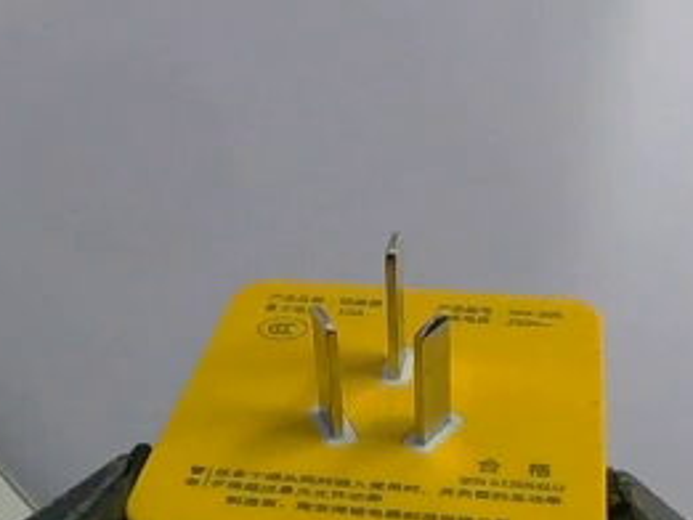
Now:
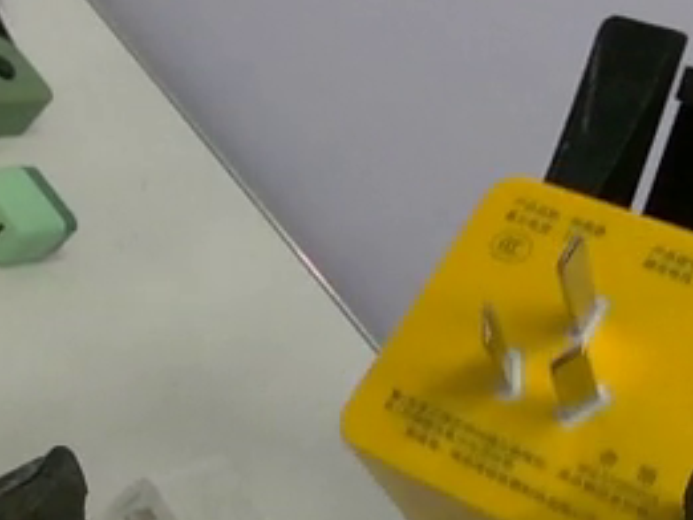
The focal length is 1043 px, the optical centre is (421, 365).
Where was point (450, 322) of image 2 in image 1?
moved
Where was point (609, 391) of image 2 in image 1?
moved
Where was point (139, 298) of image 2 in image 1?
out of view
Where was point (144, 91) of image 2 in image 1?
out of view
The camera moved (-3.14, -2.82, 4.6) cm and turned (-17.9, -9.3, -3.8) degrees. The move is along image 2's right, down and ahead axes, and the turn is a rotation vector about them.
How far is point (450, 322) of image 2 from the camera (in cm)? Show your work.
In image 1: it moved, so can't triangulate
Estimated depth ≈ 17.6 cm
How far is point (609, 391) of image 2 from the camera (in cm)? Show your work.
In image 1: it moved, so can't triangulate
Estimated depth ≈ 16.4 cm
